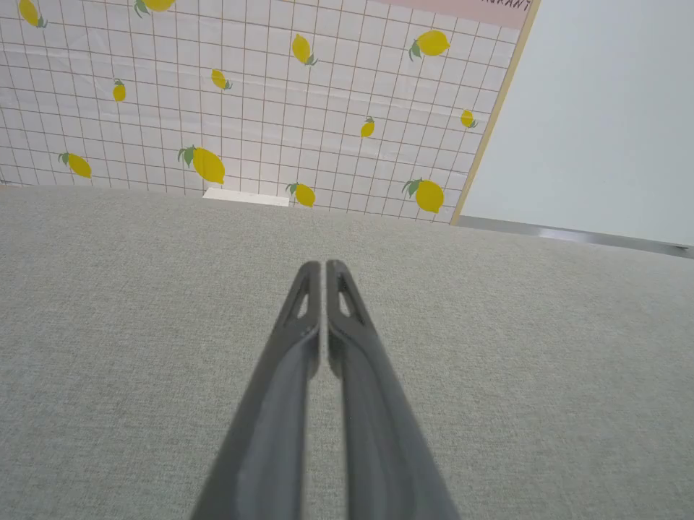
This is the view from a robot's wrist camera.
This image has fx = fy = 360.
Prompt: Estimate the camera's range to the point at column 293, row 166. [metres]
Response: approximately 0.897 metres

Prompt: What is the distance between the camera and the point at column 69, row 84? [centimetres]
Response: approximately 73.4 centimetres

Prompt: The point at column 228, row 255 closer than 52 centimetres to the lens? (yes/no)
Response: yes

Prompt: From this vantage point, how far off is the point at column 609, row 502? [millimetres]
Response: approximately 201 millimetres

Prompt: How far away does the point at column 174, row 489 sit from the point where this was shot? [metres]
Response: approximately 0.162 metres

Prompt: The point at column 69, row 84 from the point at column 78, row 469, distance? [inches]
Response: approximately 36.7 inches

